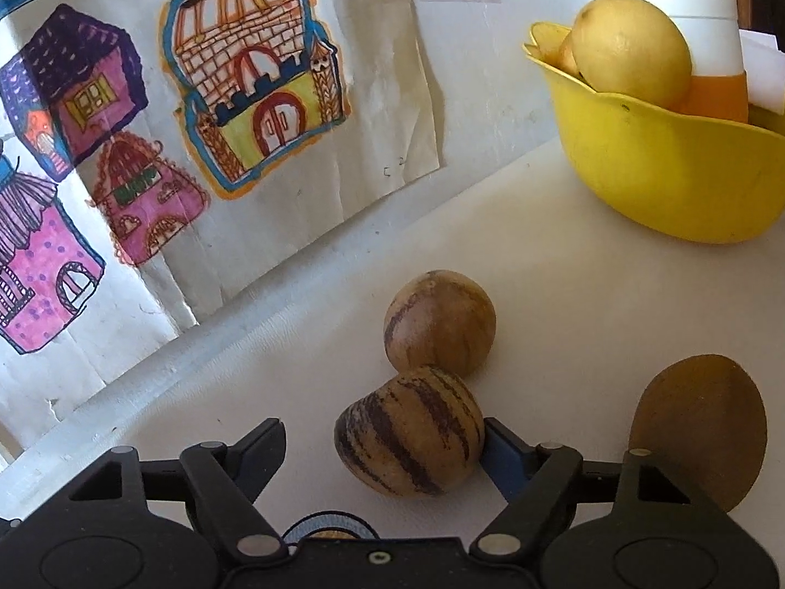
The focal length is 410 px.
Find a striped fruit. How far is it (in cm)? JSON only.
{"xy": [413, 439], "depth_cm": 12.3}
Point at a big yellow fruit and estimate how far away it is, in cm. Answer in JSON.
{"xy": [626, 48], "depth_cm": 11.2}
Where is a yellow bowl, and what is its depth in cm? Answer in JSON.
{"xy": [696, 179], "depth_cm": 14.1}
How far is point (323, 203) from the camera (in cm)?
21.0
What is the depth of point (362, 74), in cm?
17.9
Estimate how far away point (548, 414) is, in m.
0.16
